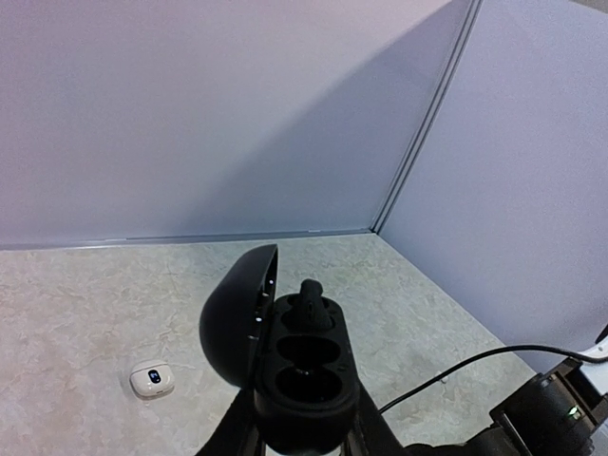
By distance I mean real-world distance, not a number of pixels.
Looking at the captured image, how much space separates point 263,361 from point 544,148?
0.907 meters

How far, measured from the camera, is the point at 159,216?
599 millimetres

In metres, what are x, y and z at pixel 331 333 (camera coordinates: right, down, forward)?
(0.009, 0.032, 0.089)

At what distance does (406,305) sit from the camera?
2.338ft

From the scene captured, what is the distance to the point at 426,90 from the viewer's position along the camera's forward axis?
2.833 feet

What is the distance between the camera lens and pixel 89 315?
15.11 inches

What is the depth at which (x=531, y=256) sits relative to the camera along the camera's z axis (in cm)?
70.6

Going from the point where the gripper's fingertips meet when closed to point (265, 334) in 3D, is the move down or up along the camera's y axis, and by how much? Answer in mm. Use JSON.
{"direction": "up", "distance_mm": 22}

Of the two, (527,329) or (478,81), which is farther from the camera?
(478,81)

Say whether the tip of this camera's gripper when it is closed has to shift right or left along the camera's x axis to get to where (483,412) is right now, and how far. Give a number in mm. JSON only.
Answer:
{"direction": "right", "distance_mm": 336}

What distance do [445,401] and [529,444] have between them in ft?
1.156

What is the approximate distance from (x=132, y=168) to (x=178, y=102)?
142 mm

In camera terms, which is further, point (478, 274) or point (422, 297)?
point (478, 274)

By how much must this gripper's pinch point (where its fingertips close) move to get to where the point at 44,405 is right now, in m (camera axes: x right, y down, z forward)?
(-0.292, 0.153, 0.153)

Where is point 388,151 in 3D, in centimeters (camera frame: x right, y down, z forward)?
(25.5, -21.2, 91.4)

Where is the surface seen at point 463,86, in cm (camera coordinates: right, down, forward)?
(48.8, -41.2, 83.5)

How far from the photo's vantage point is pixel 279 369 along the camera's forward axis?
7.0cm

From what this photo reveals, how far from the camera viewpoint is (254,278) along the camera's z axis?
7.7 centimetres

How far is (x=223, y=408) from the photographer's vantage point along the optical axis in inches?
13.89

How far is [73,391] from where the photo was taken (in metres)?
0.280

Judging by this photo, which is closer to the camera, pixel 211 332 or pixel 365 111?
pixel 211 332

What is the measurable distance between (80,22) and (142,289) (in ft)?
1.402

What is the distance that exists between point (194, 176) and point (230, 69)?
0.700 feet

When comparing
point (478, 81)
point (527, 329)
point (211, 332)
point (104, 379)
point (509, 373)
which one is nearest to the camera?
point (211, 332)

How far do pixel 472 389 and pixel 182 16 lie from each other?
2.755 feet

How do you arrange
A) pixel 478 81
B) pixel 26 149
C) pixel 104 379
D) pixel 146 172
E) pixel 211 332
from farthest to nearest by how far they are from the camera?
pixel 478 81
pixel 146 172
pixel 26 149
pixel 104 379
pixel 211 332

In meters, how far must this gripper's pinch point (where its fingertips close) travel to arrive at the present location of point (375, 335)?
0.533
